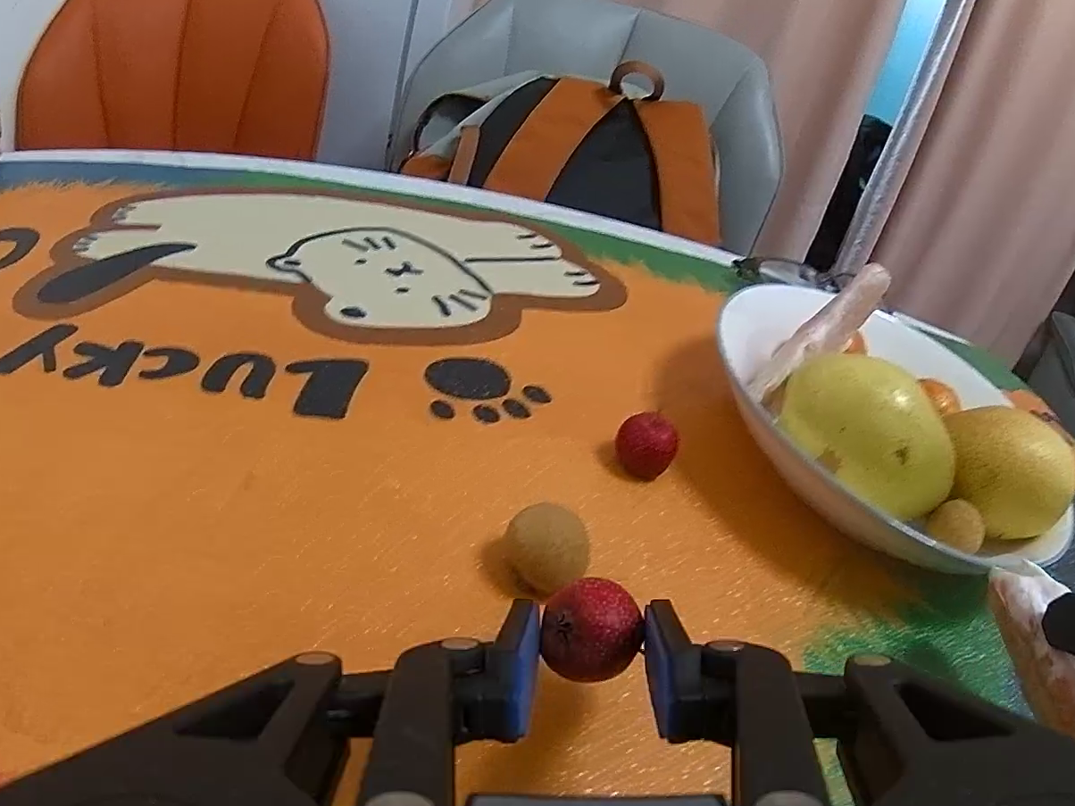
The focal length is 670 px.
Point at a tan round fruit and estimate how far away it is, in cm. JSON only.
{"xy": [548, 548], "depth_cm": 19.6}
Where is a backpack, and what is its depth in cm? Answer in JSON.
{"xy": [566, 140], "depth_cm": 65.3}
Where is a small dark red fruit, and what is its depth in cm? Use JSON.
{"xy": [593, 628], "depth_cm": 14.1}
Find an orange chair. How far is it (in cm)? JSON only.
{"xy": [173, 55], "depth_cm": 67.9}
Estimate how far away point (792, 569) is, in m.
0.243
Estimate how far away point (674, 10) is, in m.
1.188
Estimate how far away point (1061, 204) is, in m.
1.441
